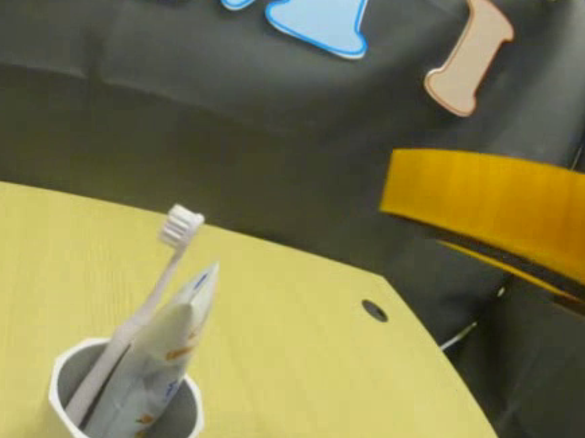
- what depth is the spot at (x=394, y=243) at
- I'd estimate 879 mm.
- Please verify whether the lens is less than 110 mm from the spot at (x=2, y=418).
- No.
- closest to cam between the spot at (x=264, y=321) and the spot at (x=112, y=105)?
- The spot at (x=264, y=321) is in front.
